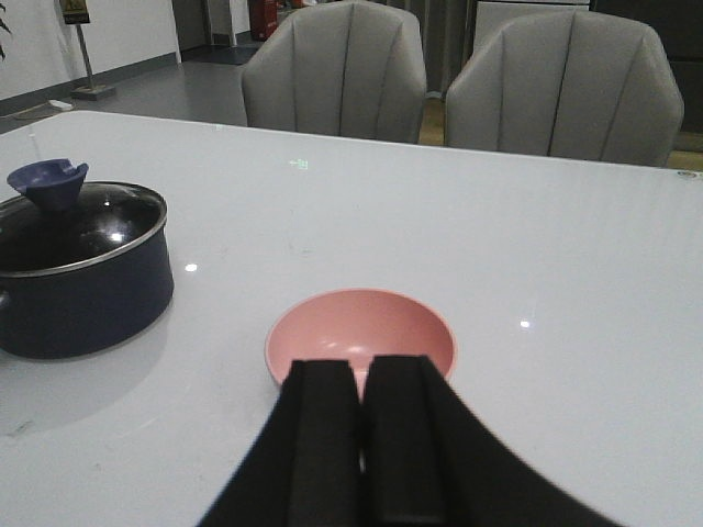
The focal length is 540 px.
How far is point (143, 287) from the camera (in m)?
0.46
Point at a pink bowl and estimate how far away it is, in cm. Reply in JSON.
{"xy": [347, 324], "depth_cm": 43.6}
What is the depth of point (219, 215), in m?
0.69
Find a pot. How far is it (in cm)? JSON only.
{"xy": [86, 279], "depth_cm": 41.8}
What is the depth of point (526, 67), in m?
1.23
